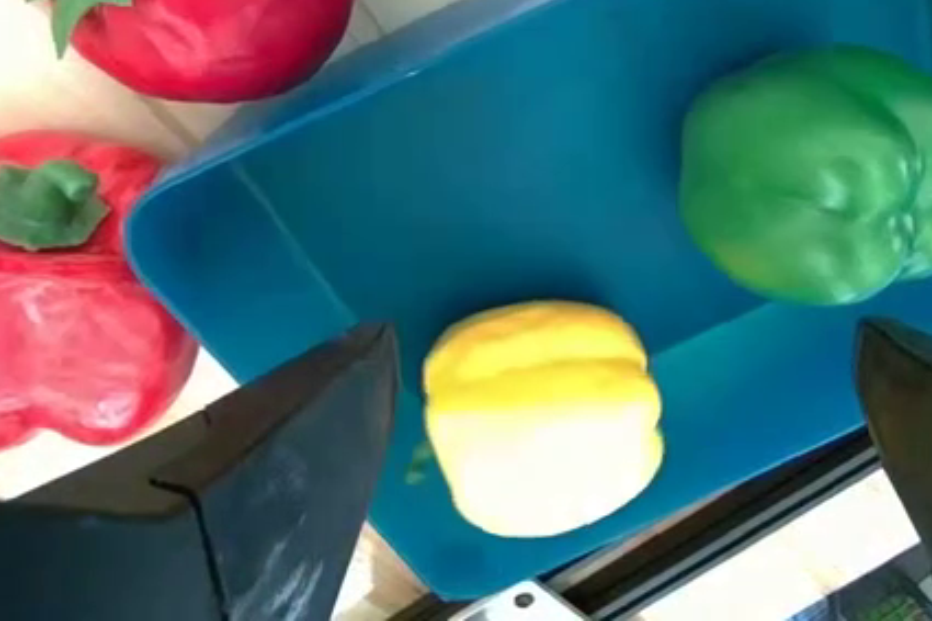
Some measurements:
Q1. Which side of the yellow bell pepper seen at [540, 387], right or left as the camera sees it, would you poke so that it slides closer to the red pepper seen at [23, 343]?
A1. right

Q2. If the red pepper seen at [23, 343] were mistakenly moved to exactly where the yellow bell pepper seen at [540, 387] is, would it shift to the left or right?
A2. right

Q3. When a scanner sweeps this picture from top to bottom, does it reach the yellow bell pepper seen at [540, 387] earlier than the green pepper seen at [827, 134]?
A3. no

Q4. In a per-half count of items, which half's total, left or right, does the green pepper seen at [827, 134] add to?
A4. right

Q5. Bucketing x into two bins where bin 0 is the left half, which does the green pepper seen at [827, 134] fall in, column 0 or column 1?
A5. column 1

